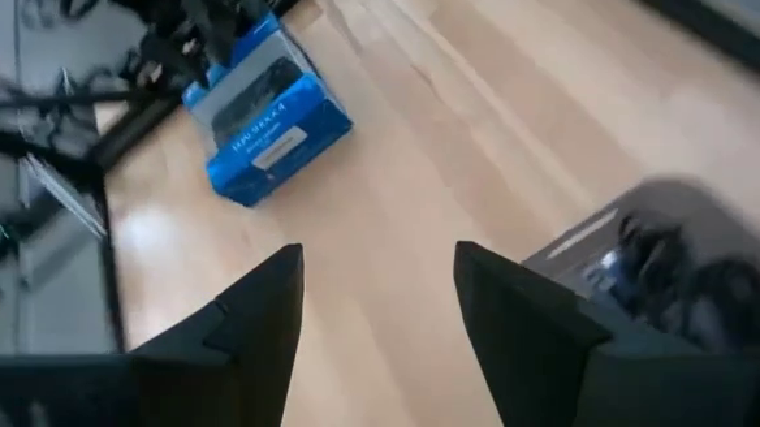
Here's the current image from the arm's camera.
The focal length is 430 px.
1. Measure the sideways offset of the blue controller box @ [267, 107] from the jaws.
Left by 104 mm.
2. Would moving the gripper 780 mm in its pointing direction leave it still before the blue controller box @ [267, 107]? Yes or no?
No.
